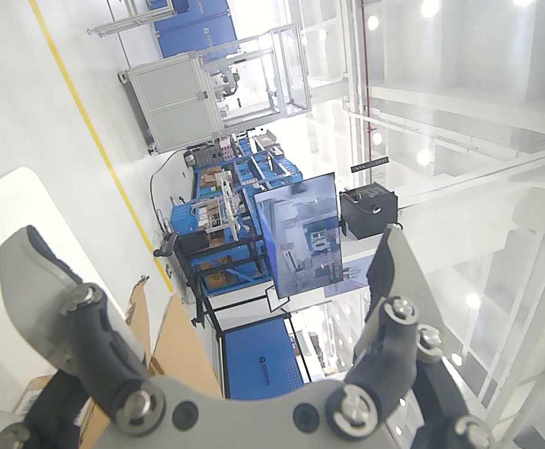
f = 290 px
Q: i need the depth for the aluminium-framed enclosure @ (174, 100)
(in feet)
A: 9.6 ft.
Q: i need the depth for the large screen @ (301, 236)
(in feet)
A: 9.8 ft.
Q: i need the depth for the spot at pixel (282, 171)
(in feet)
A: 16.4 ft.
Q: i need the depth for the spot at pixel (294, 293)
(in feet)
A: 11.0 ft.
